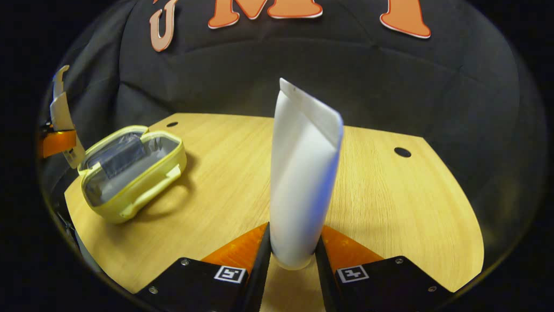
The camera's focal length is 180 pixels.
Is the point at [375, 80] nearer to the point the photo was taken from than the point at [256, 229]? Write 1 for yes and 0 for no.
0
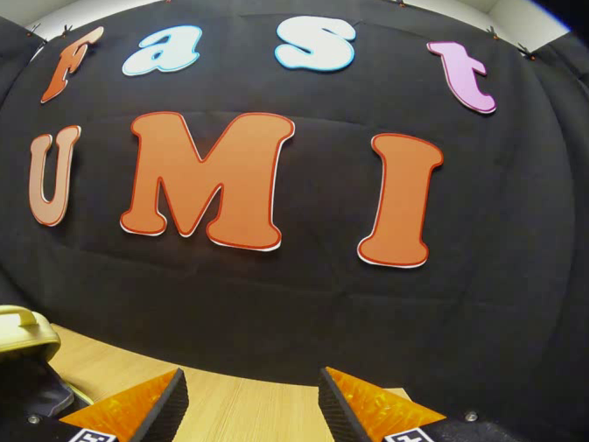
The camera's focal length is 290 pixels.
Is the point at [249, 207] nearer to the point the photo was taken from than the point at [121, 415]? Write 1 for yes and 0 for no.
0
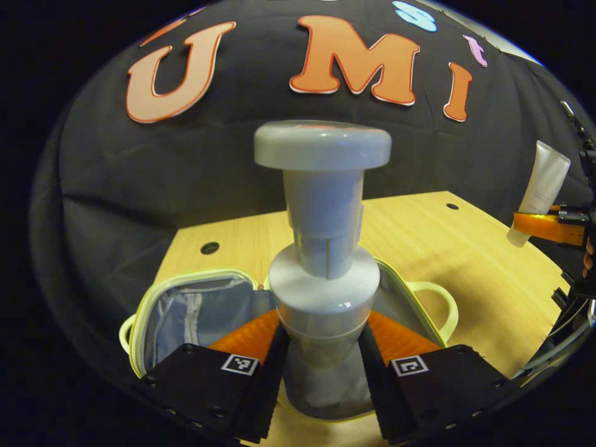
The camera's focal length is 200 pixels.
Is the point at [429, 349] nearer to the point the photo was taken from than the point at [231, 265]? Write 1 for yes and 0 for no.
1
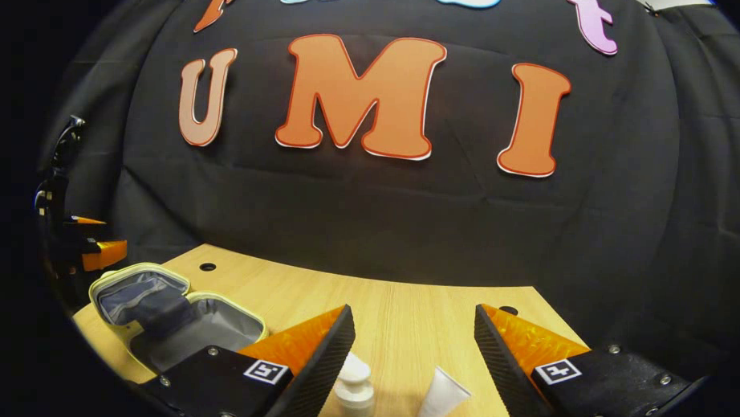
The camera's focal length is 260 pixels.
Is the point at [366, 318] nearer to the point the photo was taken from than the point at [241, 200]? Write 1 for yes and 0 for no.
1
